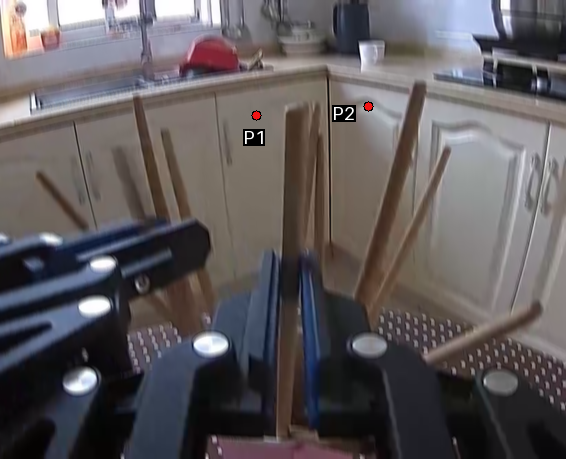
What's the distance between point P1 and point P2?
Roughly 0.36 metres
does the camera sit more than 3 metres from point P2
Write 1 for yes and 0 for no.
0
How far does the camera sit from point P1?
Roughly 1.30 metres
